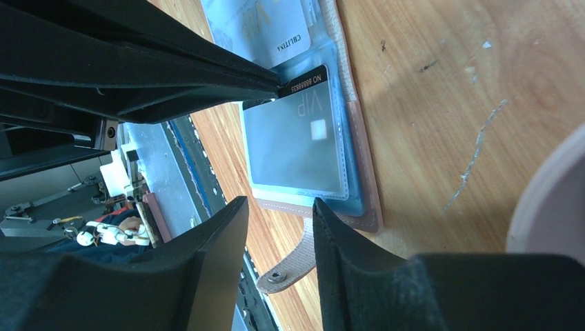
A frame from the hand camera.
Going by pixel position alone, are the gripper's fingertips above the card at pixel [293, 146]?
no
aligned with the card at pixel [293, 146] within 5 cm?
yes
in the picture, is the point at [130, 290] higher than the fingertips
no
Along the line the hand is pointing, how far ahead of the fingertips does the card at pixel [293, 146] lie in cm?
2.3
